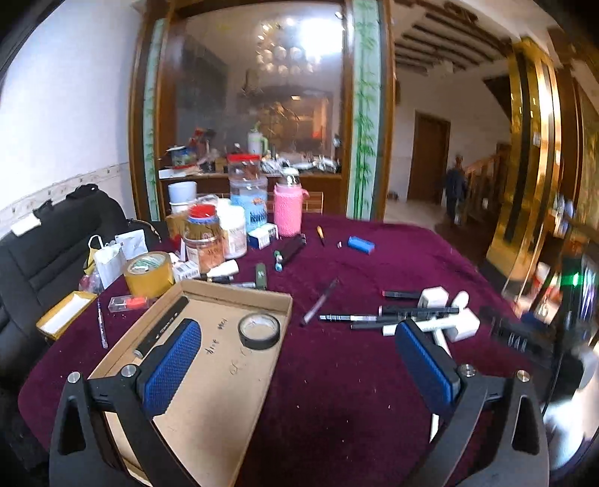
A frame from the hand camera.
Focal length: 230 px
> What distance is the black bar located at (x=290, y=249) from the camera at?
551 mm
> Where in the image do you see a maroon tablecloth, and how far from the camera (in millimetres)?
(x=356, y=393), 231 mm
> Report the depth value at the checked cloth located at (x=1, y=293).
I don't see a checked cloth.
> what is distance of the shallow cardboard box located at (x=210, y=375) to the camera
239 mm
